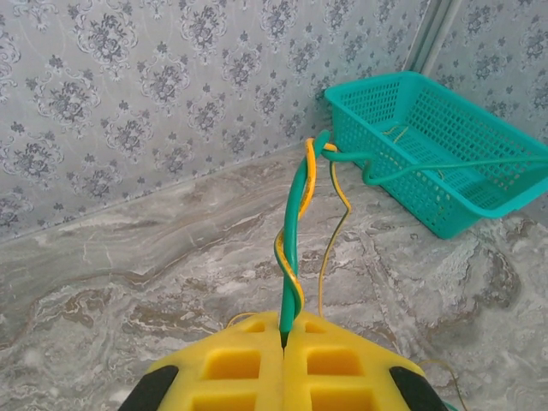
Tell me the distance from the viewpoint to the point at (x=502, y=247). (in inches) 20.8 inches.
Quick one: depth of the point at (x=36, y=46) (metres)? 0.335 metres.
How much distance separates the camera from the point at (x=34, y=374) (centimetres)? 33.4 centimetres.
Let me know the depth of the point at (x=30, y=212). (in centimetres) 44.5 centimetres.
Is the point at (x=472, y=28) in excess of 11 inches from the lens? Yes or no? Yes.
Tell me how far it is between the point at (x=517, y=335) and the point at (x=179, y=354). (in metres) 0.504 metres.
